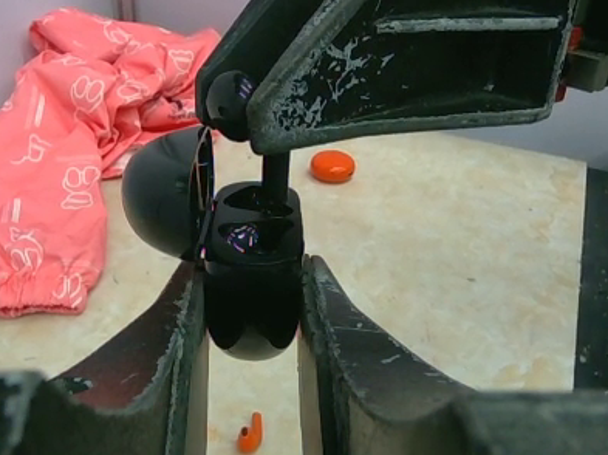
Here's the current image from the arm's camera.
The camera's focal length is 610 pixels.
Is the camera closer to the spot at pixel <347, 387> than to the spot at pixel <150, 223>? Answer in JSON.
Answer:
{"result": true}
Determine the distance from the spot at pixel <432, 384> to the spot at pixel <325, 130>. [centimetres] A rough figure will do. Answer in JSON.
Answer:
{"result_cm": 7}
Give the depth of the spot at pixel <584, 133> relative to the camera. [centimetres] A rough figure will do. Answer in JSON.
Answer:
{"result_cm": 77}
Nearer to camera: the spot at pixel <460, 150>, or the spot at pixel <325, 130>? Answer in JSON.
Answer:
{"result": "spot at pixel <325, 130>"}
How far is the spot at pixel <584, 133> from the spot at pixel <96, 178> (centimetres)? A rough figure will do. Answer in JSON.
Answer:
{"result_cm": 59}
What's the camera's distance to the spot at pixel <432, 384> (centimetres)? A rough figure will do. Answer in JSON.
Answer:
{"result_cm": 8}
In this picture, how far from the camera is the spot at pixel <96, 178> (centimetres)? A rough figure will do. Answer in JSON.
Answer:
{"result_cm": 59}
